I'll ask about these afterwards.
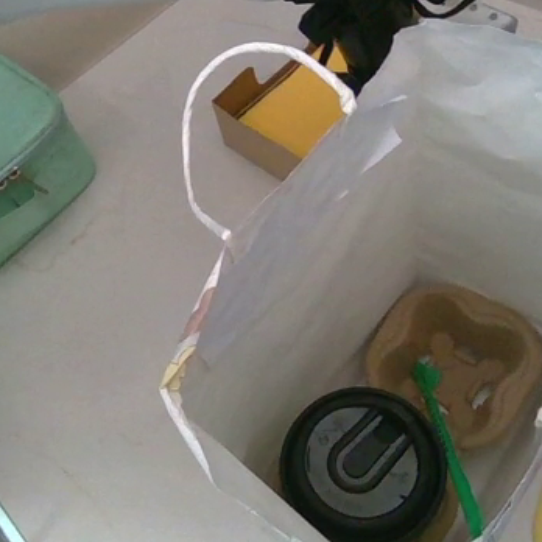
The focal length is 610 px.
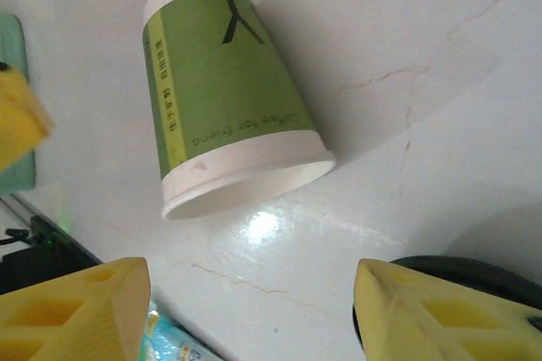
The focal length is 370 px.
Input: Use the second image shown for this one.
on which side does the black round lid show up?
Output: right
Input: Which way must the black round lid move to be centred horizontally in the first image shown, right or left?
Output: left
